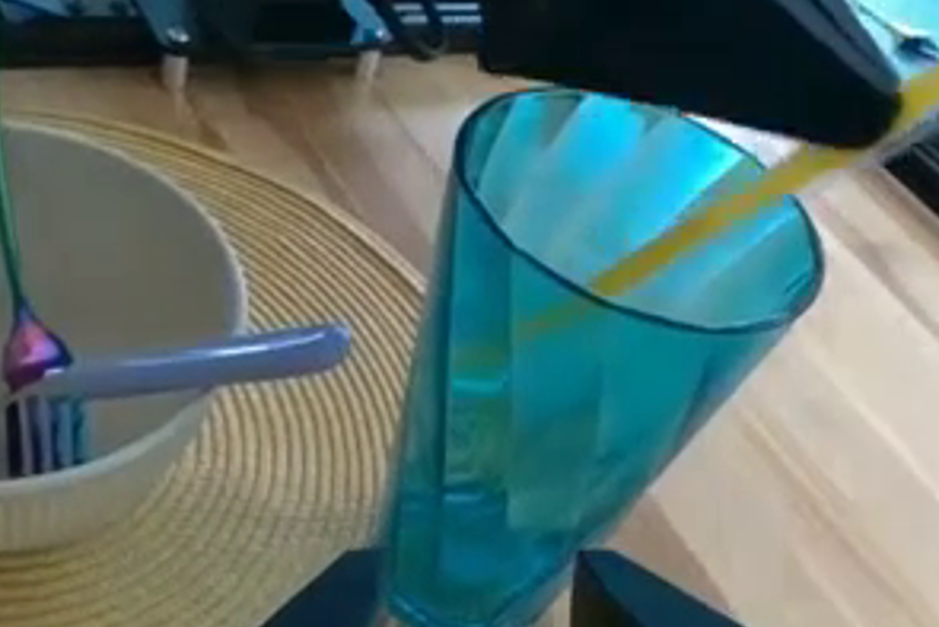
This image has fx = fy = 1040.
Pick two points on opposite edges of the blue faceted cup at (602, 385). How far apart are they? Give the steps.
True size ≈ 7.4 cm
Endpoints: (418, 349), (717, 408)
Size in pixels = √((717 - 418)² + (408 - 349)²) = 305 px
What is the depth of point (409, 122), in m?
0.534
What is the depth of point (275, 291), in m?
0.420
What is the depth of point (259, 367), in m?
0.267
